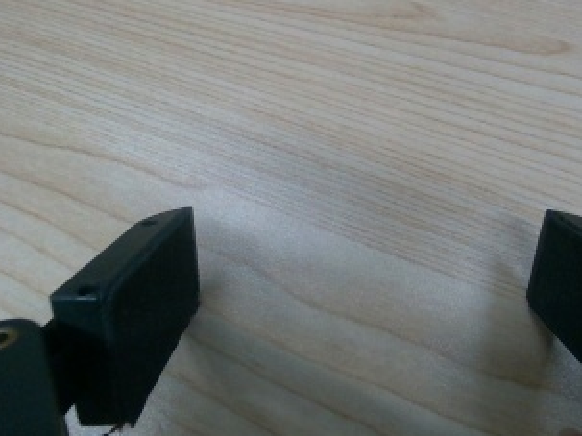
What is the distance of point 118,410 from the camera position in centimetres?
6.3

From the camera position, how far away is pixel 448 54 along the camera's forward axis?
0.439 feet

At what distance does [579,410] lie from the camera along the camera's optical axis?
8.4 cm

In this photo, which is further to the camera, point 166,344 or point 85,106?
point 85,106

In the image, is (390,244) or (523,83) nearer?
(390,244)

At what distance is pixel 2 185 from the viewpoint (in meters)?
0.122

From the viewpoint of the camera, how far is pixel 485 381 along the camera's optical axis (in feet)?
0.290

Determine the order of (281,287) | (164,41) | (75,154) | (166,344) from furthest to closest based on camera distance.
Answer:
(164,41), (75,154), (281,287), (166,344)

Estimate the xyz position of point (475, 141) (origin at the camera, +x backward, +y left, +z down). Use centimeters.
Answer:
(-11.7, -5.4, -2.2)

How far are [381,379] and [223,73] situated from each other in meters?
0.103

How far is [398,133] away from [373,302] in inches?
2.03

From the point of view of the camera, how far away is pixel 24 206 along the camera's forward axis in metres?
0.118

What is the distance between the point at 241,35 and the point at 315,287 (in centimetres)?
9.3

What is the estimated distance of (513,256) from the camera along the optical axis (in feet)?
0.331

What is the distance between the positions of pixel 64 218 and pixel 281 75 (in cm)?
7.6

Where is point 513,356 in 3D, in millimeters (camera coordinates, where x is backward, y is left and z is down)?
(-90, -50, 31)

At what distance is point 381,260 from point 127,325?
6.1 cm

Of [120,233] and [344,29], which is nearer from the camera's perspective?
[120,233]

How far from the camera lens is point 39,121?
0.132 meters

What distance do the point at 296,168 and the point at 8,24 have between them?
12.1 cm

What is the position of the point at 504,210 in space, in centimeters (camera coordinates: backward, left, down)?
(-10.7, -5.7, -0.2)

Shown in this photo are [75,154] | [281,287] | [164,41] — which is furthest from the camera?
[164,41]

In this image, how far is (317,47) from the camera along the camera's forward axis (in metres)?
0.139
